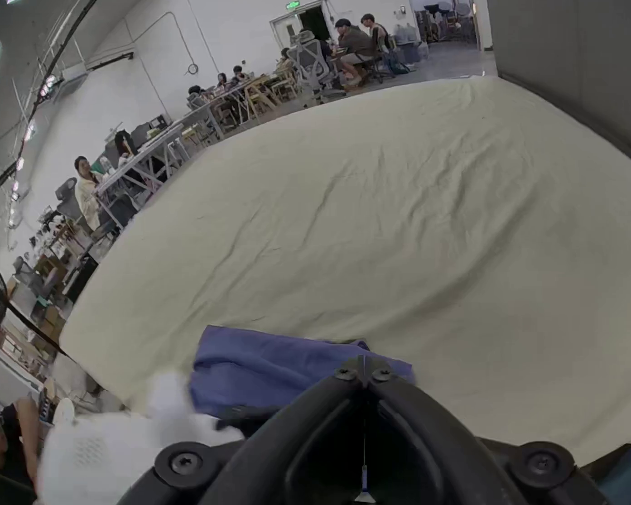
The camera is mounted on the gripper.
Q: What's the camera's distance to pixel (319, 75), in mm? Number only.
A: 3197
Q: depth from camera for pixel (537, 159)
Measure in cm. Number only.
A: 37.5
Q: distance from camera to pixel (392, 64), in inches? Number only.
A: 143.2
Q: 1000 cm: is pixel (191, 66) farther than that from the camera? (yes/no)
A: No.
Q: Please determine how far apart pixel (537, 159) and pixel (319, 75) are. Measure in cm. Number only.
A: 372.1
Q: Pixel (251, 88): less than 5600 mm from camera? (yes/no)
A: Yes.
